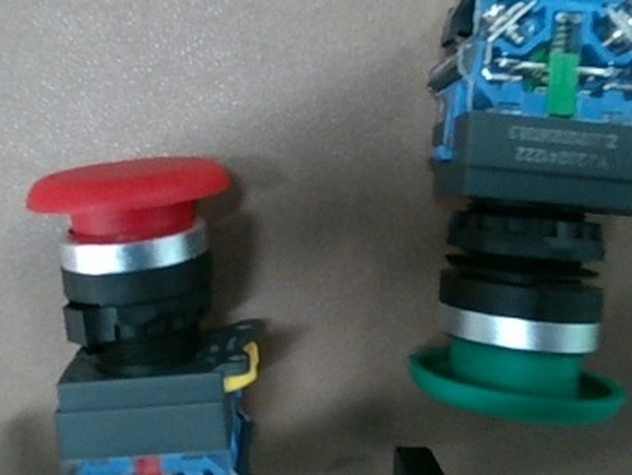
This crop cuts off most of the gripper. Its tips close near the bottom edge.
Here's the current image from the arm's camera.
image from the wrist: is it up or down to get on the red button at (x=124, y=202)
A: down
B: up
B
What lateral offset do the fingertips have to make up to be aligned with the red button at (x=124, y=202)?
9 millimetres left
